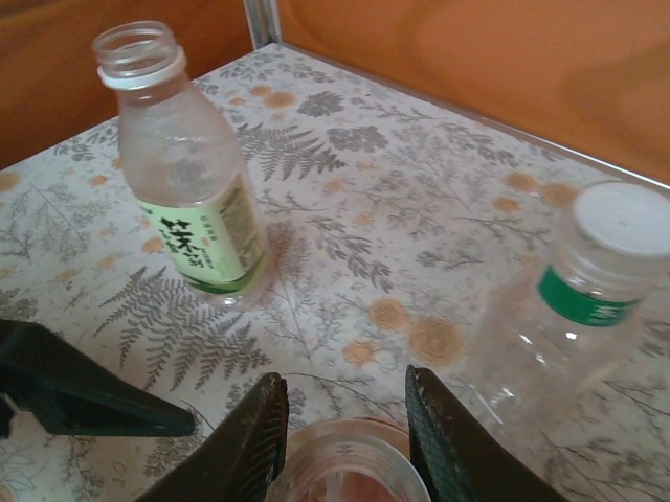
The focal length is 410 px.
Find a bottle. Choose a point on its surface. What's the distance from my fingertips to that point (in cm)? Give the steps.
Where the fingertips would meet: at (345, 391), depth: about 9.6 cm
Bottle: at (180, 152), depth: about 21.9 cm
Forward = object depth - fingertip depth = 21.9 - 9.6 = 12.3 cm
Right of the fingertips: about -8.6 cm
Down from the fingertips: about -8.7 cm
Total distance = sqrt(forward^2 + right^2 + down^2) = sqrt(12.3^2 + (-8.6)^2 + (-8.7)^2) = 17.3 cm
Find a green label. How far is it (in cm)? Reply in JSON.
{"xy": [571, 303], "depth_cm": 16.5}
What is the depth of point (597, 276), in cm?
14.9
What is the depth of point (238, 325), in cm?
31.5
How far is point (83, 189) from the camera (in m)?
0.442
